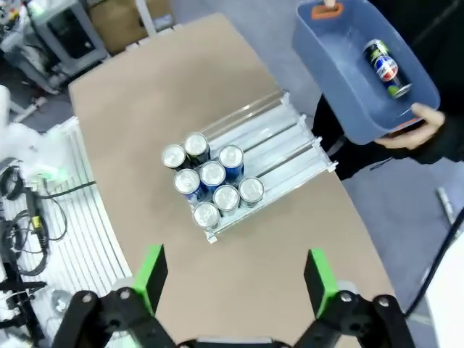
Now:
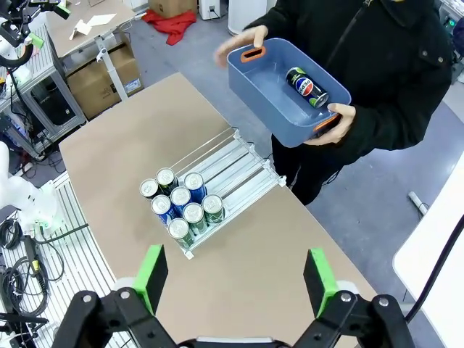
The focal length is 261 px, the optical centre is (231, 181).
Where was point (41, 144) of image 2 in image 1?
[56, 78]
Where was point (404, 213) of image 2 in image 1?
[429, 208]
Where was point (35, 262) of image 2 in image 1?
[36, 218]
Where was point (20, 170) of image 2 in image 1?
[32, 105]
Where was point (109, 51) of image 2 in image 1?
out of view
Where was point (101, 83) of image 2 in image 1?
[128, 16]
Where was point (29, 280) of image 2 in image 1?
[29, 236]
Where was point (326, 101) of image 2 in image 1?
[407, 93]
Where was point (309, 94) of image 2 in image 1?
[390, 81]
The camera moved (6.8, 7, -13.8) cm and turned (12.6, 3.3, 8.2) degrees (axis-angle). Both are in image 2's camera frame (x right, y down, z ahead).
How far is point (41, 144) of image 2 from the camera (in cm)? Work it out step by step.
Same point in image 1: (56, 78)
Lens distortion: too large to triangulate
Estimated depth ≈ 171.6 cm
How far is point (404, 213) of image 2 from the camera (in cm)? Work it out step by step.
Same point in image 1: (429, 208)
Lens distortion: too large to triangulate
Estimated depth ≈ 170.5 cm
